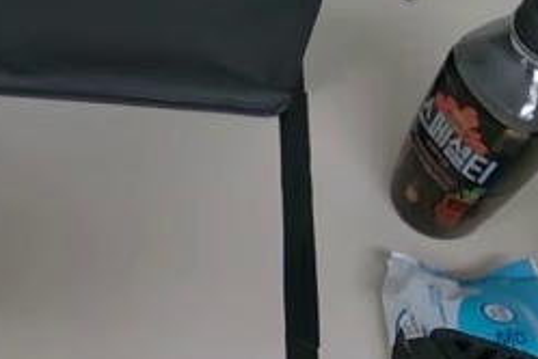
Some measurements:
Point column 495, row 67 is 5 inches above the table.
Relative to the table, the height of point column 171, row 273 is 0 inches.
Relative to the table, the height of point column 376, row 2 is 0 inches.
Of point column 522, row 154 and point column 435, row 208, point column 522, row 154 is higher.
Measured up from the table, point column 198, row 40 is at 2 inches.
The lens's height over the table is 17 inches.
